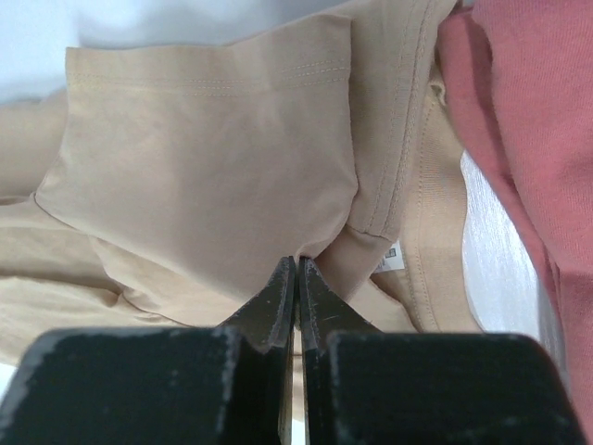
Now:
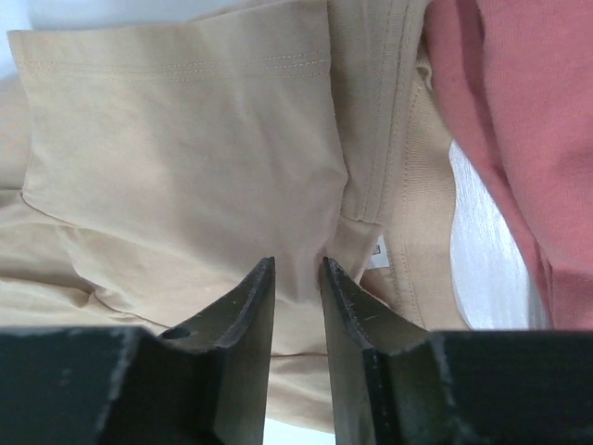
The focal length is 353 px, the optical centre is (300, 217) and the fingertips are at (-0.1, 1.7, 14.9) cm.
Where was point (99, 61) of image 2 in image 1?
[138, 75]
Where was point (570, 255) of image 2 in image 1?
[575, 257]
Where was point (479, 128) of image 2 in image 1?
[488, 140]
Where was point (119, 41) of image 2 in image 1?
[160, 58]
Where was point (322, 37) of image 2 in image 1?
[344, 47]
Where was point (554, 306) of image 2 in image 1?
[562, 306]
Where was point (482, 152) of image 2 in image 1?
[491, 162]
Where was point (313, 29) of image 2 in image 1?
[337, 39]
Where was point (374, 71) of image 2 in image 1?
[391, 81]
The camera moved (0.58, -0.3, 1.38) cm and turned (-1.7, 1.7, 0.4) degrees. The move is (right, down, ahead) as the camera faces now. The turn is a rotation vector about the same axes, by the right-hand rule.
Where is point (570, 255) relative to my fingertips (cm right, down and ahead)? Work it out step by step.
In image 1: (575, 257)
Lens distortion: small
Corrected for the turn = (575, 257) rotated by (1.7, -1.7, -0.4) degrees = (558, 244)
Parallax in x = 558 - 570 = -12 px
Pixels from centre = 558 - 300 = 258 px
Depth = (focal length * move right - pixels from centre * move ahead) / parallax = (353 * 0.58 - 258 * 1.38) / (-12) = (204.74 - 356.04) / (-12) = -151.3 / (-12) = 12.6 cm
Right of the camera ~ 9.9 cm
Down from the camera ~ 1.4 cm
From the fingertips = (right, down, depth) - fingertips = (9.9, 1.4, 12.6) - (-0.1, 1.7, 14.9) = (10.0, -0.3, -2.3) cm
Between the fingers? no
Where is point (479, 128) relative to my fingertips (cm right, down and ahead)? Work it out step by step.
In image 1: (488, 140)
Lens distortion: small
Corrected for the turn = (488, 140) rotated by (1.7, -1.7, -0.4) degrees = (475, 129)
Parallax in x = 475 - 479 = -4 px, too small to triangulate
Estimated depth ~ 13.4 cm
Right of the camera = (x - centre x) * depth / focal length = (479 - 300) * 13.4 / 353 = 6.8 cm
Down from the camera = (y - centre y) * depth / focal length = (128 - 217) * 13.4 / 353 = -3.4 cm
From the fingertips = (right, down, depth) - fingertips = (6.8, -3.4, 13.4) - (-0.1, 1.7, 14.9) = (6.9, -5.1, -1.5) cm
Between the fingers? no
